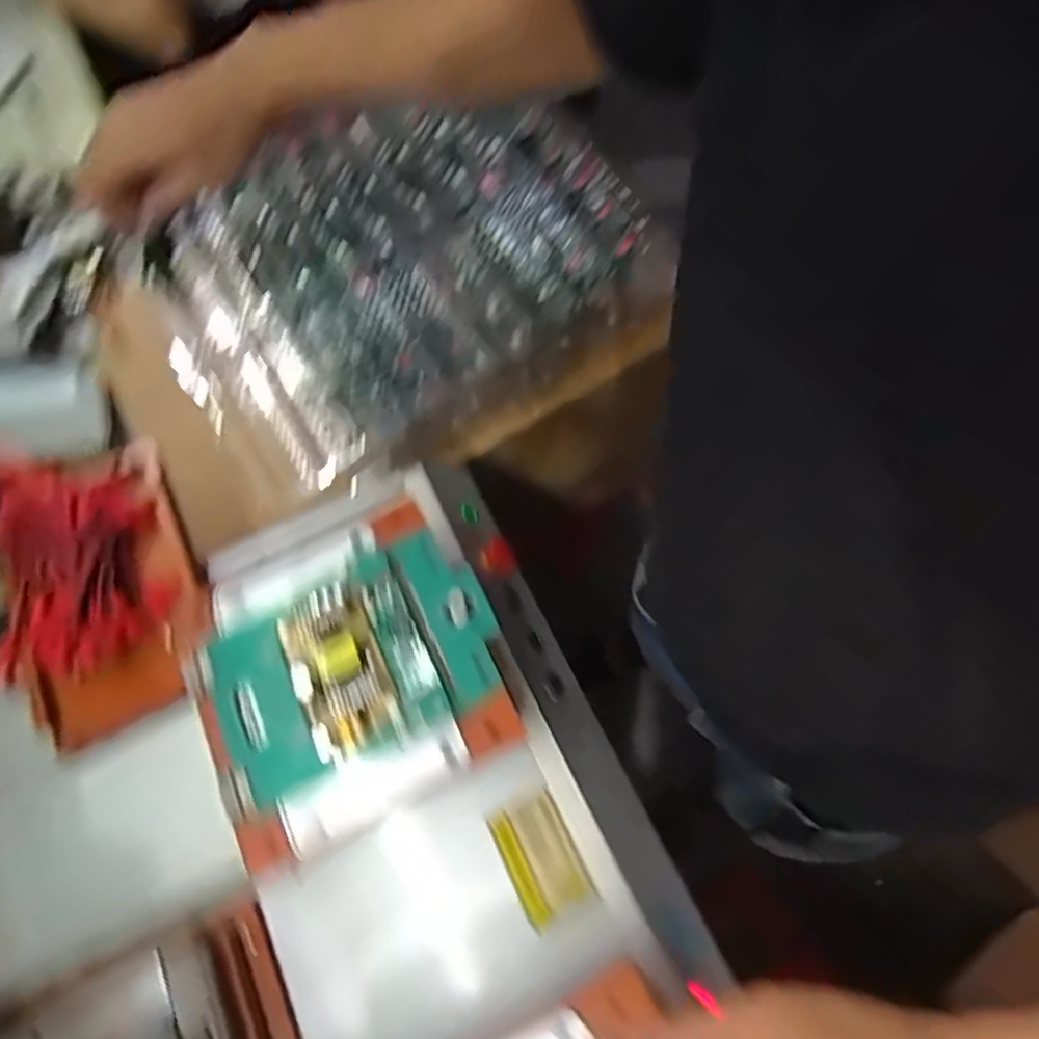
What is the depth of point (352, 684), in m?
0.41
